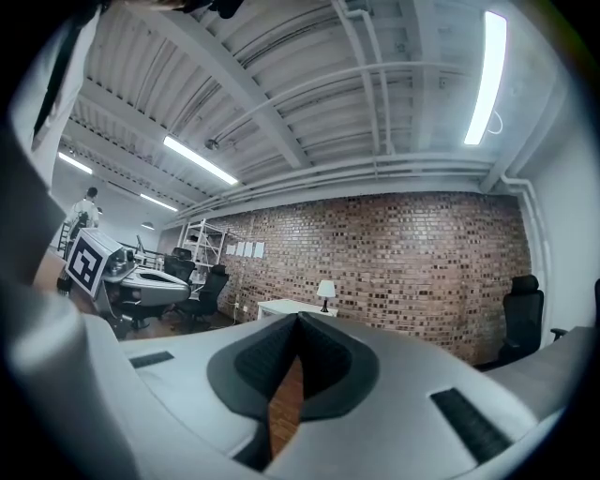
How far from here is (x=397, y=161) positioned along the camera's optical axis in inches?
56.52

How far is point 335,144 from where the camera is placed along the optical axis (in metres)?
1.705

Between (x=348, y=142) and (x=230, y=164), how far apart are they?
2045 millimetres

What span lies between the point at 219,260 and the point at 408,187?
3.783m

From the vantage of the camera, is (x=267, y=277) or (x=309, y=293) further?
(x=267, y=277)

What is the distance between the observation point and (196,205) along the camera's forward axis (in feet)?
10.838

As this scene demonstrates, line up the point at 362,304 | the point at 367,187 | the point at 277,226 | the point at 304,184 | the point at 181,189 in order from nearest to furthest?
the point at 362,304 < the point at 367,187 < the point at 304,184 < the point at 277,226 < the point at 181,189

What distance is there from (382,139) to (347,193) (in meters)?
0.880

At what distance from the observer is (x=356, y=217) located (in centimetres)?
182.7

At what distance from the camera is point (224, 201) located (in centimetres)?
294.3

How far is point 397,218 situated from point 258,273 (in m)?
2.258

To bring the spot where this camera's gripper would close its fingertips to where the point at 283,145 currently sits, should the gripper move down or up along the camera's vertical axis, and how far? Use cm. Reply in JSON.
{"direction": "up", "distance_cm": 117.7}

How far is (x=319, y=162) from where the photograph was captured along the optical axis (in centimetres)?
208.2

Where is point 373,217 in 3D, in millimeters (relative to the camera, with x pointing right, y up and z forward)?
(972, 280, 1719)

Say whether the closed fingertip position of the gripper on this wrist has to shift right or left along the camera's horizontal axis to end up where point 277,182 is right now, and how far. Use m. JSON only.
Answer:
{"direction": "left", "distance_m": 0.373}

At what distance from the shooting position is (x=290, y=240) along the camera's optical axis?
2.222 meters

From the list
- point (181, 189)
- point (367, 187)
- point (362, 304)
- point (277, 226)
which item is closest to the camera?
point (362, 304)

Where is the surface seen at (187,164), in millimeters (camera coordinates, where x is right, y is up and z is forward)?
(-2290, 1534, 2238)

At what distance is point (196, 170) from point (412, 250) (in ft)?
13.136

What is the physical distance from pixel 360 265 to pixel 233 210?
2986 mm

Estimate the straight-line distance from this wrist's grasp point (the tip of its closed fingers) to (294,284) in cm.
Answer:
197.6

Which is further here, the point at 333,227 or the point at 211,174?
the point at 211,174

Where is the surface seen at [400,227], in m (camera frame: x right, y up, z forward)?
(1.253, 0.148, 1.527)

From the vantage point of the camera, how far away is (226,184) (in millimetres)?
2885

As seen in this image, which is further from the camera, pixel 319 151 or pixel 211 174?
pixel 211 174

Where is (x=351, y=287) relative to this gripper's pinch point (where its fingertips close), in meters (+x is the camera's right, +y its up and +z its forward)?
(0.641, -0.542, 1.528)

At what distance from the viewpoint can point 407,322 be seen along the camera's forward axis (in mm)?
1217
